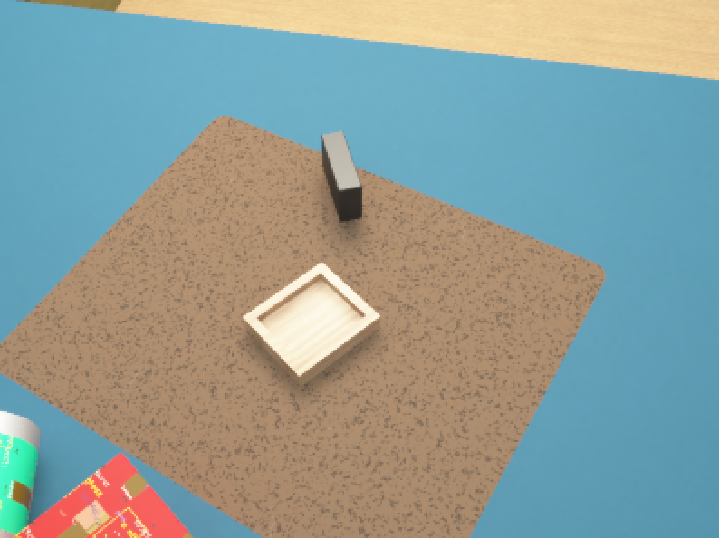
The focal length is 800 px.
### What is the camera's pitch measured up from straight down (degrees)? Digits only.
37

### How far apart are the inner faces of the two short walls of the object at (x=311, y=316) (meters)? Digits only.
0.06

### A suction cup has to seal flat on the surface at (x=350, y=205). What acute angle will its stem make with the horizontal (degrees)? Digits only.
0

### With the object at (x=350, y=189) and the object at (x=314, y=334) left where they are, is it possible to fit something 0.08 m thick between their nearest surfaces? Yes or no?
No.

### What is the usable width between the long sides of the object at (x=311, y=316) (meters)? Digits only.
0.05

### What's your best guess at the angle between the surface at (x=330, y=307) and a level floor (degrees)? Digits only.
0

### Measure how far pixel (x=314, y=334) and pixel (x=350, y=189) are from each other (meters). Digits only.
0.12

